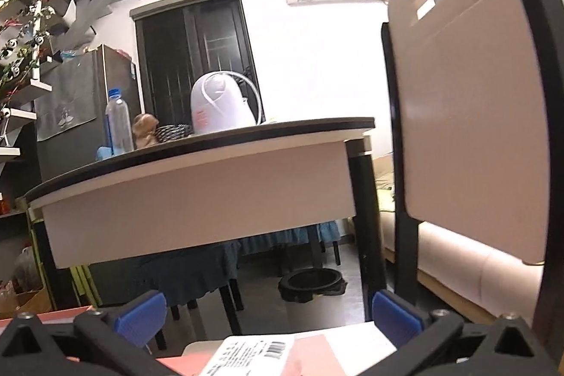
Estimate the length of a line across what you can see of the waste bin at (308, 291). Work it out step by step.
Actual size ≈ 19.0 cm
Edges: (286, 303), (342, 294)
Apparent size = √((342 - 286)² + (303 - 294)²) = 57 px
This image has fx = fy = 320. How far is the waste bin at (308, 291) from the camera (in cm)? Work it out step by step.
Distance from the camera = focal length × actual size / apparent size = 320 × 19.0 / 57 = 106.7 cm
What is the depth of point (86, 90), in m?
1.67
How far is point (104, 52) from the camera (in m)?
1.63
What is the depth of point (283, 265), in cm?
203.5
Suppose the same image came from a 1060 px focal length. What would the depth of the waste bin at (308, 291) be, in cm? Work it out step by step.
Distance from the camera = focal length × actual size / apparent size = 1060 × 19.0 / 57 = 353.3 cm
